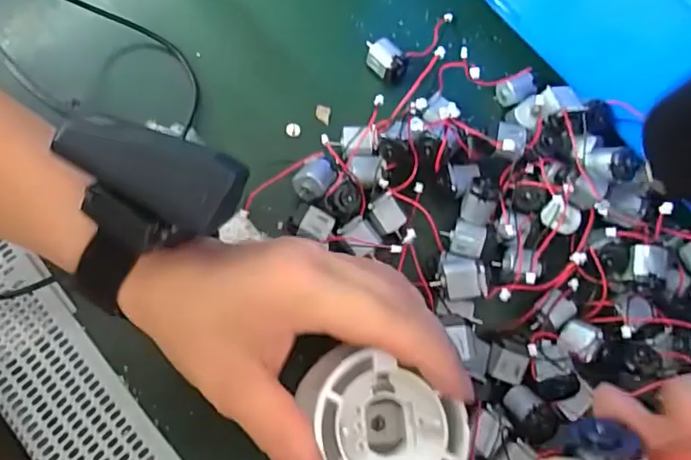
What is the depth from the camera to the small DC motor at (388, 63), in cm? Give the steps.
Edge pixels: (386, 37), (386, 82)
Actual span across the line of sight ~ 2.8 cm
Span in the image = 82 - 37 = 45 px
Focal length ~ 540 px
Distance from the camera = focal length * actual span / span in the image = 540 * 2.8 / 45 = 33.6 cm
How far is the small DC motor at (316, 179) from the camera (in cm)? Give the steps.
Edge pixels: (331, 161), (297, 196)
Actual span across the line of sight ~ 2.6 cm
Span in the image = sqrt((331 - 297)**2 + (196 - 161)**2) = 49 px
Distance from the camera = focal length * actual span / span in the image = 540 * 2.6 / 49 = 28.7 cm
